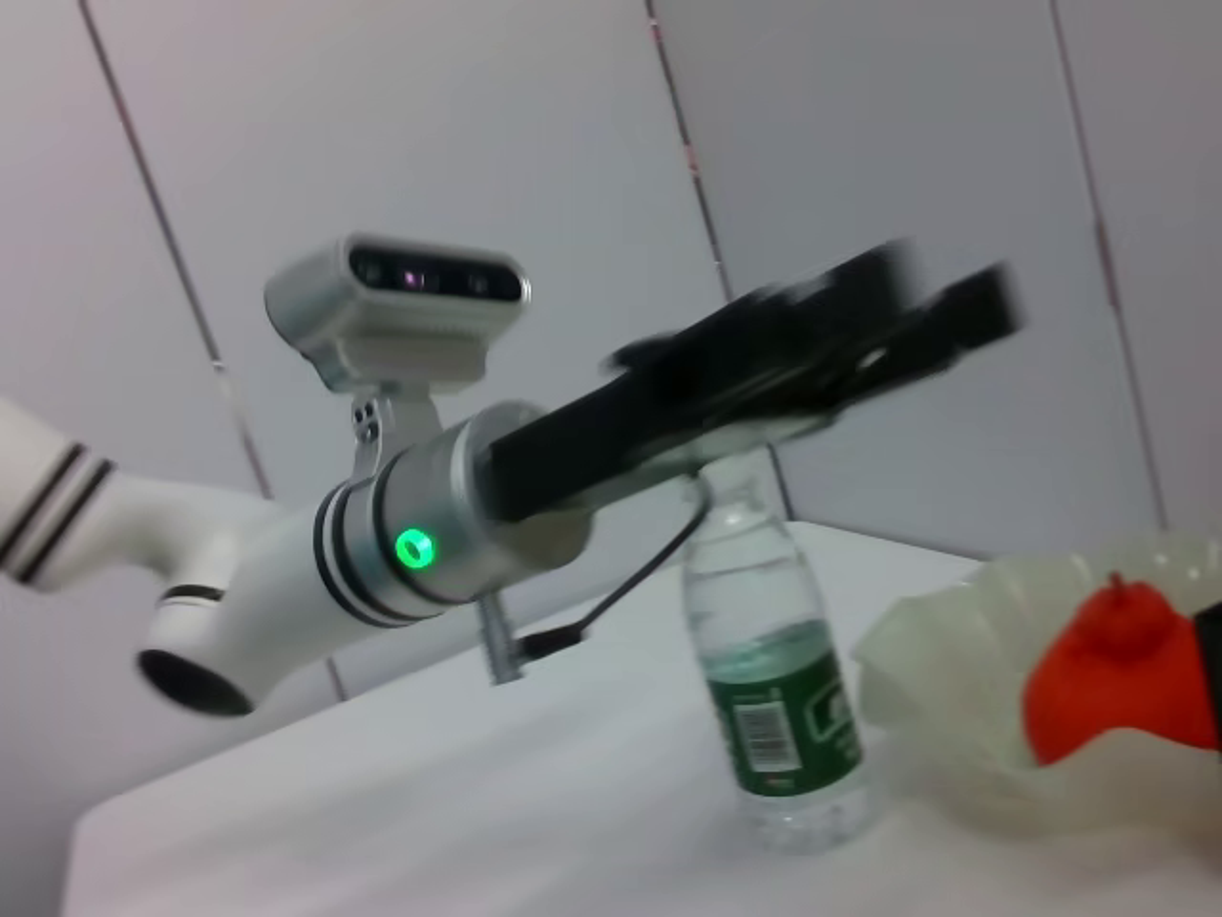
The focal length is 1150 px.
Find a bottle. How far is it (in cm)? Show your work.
Position in the image: (768, 669)
Edges: (717, 494), (829, 848)
Span in pixels = √((829 − 717)² + (848 − 494)²) = 371 px
True span ≈ 16.1 cm
Depth = focal length × true span / span in pixels = 1150 × 16.1 / 371 = 49.9 cm
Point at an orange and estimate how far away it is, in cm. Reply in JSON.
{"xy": [1117, 669], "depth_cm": 47.7}
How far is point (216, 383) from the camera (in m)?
0.837
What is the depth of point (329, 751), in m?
0.785
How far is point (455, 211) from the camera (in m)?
0.883
